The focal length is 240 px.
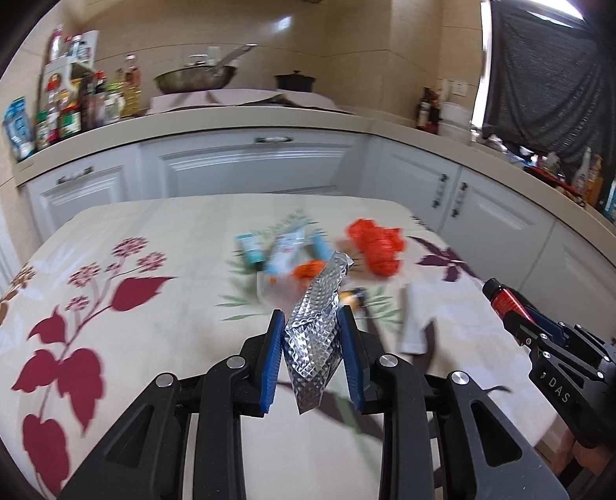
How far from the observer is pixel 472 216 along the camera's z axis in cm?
60.3

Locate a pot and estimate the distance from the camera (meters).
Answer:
[294, 80], 0.829 meters

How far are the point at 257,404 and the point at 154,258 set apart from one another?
0.276m

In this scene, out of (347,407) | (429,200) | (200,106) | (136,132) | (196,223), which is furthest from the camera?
(429,200)

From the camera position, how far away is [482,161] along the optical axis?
510mm

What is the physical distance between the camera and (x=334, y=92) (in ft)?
3.522

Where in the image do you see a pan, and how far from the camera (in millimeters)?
(194, 78), 580 millimeters

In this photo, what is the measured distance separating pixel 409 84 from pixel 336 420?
1.270 metres

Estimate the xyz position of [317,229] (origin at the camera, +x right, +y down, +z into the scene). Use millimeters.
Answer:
(15, -31, 363)

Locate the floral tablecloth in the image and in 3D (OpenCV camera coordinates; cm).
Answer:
(112,307), at (-20.9, 5.9, 18.8)

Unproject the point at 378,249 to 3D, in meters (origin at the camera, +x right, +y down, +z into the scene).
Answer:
(0.081, -0.001, 0.269)

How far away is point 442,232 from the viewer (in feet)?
2.323

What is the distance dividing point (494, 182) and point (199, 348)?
2.482 feet

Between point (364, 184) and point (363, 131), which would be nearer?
point (363, 131)

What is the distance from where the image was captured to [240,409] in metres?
0.063

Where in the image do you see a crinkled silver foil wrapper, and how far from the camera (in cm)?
[318,331], 11.0 cm

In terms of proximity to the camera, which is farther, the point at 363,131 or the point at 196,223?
the point at 363,131

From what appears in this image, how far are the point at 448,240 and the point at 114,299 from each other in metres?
0.845

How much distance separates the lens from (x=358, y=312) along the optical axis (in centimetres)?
23.0

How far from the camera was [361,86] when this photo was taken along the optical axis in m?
0.926

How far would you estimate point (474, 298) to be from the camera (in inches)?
10.12
